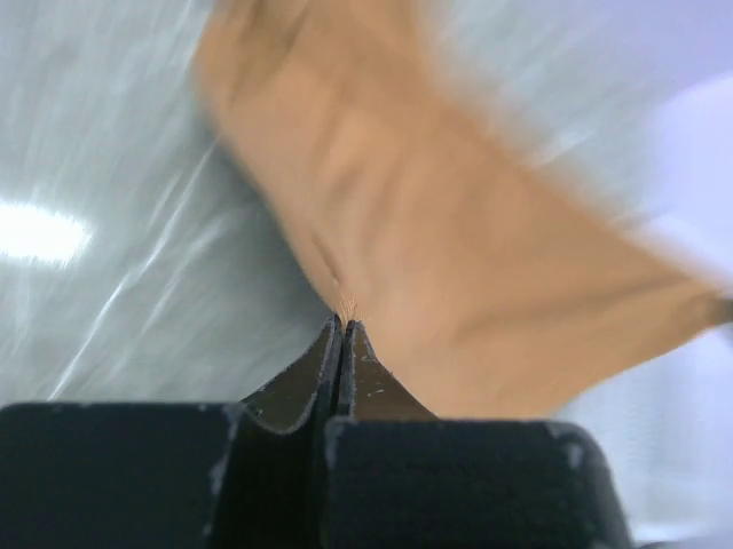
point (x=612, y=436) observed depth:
24.0 inches
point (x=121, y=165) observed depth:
12.9 inches
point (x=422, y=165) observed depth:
17.6 inches
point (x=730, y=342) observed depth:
26.0 inches
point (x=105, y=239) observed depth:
12.5 inches
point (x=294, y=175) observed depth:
14.4 inches
